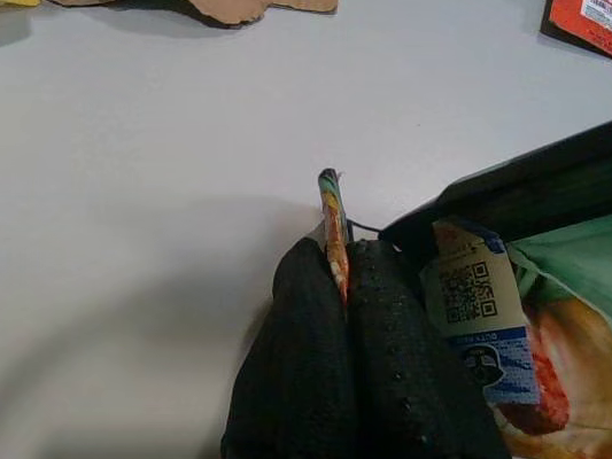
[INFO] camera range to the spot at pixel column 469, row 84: 167 mm
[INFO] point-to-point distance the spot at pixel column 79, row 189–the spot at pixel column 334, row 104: 82 mm
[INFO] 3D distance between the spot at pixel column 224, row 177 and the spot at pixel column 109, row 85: 53 mm
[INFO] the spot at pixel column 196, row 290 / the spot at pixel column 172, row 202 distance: 27 mm
